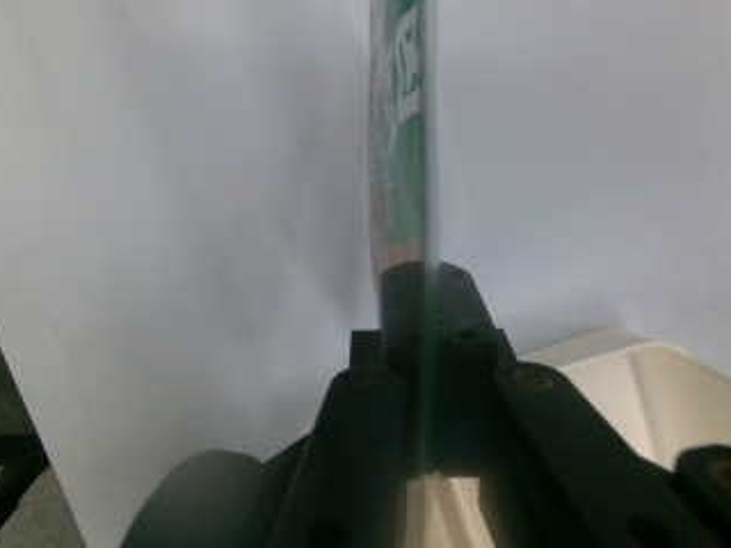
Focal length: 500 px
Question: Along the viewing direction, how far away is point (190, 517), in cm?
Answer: 5.2

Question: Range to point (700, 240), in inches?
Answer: 11.1

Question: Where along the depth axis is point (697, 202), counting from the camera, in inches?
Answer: 10.9

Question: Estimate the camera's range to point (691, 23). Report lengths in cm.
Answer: 25.8

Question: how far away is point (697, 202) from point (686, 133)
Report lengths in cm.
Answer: 3.9

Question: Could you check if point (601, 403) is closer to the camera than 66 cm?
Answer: yes

